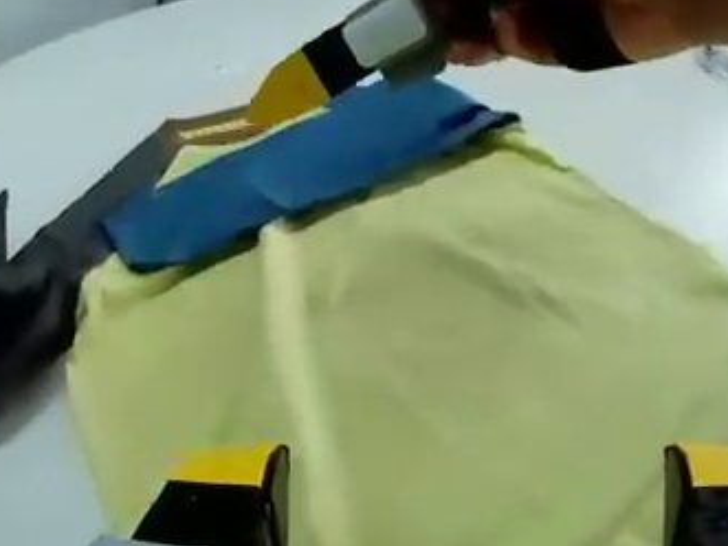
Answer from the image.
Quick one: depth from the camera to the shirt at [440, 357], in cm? 20.3 cm
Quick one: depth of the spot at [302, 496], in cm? 16.0 cm
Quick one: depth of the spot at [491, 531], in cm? 14.6 cm
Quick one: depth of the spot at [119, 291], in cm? 22.3 cm
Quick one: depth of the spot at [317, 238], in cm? 26.1 cm
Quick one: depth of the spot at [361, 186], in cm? 29.2 cm
